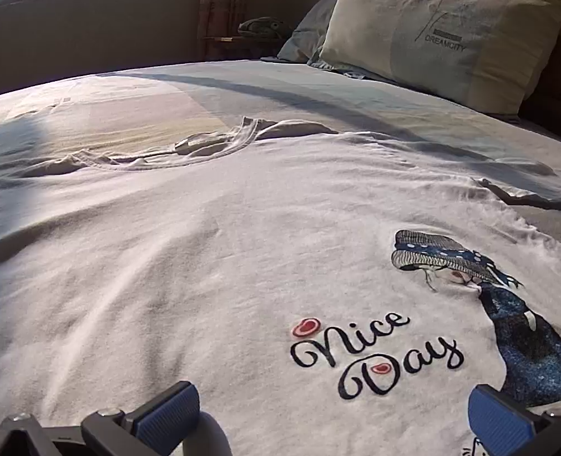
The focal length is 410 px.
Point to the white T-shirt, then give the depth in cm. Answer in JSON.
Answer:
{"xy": [184, 259], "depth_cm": 23.6}

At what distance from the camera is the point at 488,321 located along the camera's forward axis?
194mm

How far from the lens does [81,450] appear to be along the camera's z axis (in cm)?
8.0

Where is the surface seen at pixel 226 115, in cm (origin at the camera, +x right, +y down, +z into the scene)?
(-7.6, -15.3, 54.9)

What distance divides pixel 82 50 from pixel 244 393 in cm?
246.5

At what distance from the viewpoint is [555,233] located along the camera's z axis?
30.2cm

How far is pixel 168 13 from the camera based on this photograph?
2173 mm

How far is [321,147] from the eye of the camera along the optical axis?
0.430m

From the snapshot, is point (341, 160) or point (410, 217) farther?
point (341, 160)

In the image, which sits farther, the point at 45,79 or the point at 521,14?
the point at 45,79

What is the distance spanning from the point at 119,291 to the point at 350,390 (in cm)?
12.9

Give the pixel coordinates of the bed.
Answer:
(62,98)

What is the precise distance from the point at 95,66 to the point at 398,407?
247.9 cm

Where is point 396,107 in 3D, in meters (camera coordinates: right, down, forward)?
(0.200, -0.220, 0.700)

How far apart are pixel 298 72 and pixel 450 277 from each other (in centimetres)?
102.0

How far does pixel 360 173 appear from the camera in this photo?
0.372 meters

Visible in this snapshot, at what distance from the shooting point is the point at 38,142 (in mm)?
460

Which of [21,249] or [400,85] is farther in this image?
[400,85]

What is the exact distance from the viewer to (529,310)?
201 mm
